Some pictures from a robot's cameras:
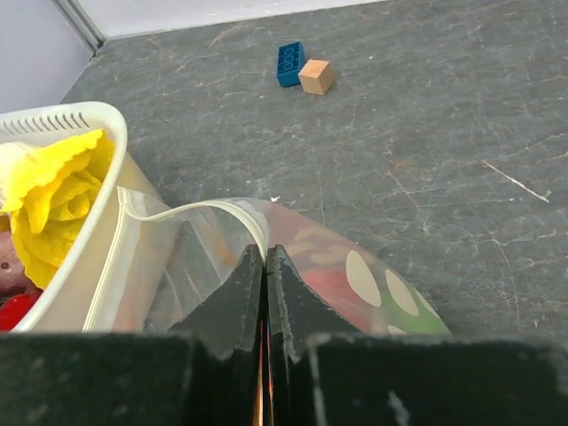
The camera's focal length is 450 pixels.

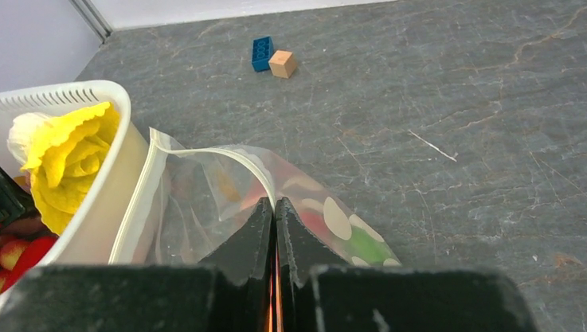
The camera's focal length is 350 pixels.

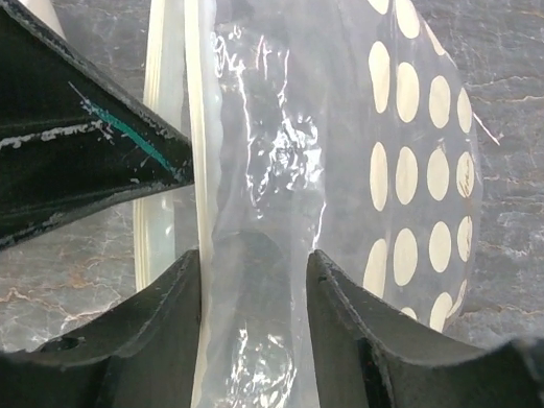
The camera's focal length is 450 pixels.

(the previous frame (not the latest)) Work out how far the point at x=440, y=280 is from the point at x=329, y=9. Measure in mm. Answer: 673 mm
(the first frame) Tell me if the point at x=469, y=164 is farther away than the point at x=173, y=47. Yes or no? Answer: no
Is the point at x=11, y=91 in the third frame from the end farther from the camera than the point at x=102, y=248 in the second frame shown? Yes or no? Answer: yes
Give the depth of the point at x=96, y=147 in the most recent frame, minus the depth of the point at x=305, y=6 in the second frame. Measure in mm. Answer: -546 mm
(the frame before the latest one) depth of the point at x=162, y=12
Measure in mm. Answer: 774 mm
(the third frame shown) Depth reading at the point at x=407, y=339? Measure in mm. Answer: 77 mm
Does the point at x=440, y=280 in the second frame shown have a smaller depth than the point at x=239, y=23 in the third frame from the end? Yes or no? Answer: yes
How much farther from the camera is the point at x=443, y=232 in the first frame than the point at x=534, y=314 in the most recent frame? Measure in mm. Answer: 55 mm
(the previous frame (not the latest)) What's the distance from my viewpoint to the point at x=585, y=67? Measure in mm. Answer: 428 mm
